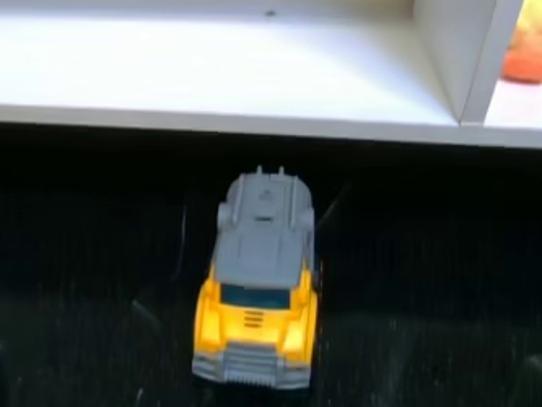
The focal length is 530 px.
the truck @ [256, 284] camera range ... 23.5 cm
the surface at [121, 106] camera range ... 30.1 cm
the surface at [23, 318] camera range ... 29.2 cm
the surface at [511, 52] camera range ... 33.3 cm
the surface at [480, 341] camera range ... 29.7 cm
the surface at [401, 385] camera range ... 27.2 cm
